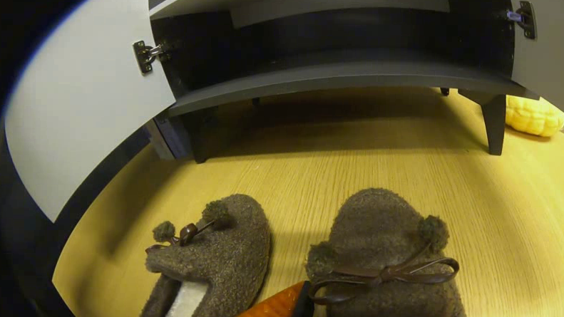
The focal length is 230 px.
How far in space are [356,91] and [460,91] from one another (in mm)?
285

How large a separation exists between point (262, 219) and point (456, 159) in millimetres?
238

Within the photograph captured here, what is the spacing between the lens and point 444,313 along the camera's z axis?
0.195ft

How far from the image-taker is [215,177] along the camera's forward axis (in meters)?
0.327

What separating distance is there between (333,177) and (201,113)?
0.266 m

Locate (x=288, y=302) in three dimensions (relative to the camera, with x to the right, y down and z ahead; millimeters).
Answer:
(-1, 89, 102)

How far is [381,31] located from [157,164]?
577 mm

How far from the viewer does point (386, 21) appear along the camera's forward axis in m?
0.370

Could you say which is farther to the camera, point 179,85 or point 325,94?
point 325,94

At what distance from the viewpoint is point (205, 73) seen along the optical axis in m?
0.378

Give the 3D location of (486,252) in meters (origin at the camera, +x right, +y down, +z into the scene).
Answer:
(0.164, 0.085, 0.112)

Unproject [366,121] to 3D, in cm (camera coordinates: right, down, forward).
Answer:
(13.3, -7.1, 34.5)

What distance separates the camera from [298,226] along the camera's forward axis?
0.680 ft

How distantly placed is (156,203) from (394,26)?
59.4 cm

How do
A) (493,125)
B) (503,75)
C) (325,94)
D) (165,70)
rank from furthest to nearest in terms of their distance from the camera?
1. (325,94)
2. (165,70)
3. (493,125)
4. (503,75)

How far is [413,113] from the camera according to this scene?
0.335 metres

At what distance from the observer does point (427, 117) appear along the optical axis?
314 millimetres

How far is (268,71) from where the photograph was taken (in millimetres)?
310

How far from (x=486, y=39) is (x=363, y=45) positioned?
0.934 feet

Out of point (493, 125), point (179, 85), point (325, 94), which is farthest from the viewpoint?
point (325, 94)

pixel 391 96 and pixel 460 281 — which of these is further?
pixel 391 96

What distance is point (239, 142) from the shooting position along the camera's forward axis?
40.1 centimetres
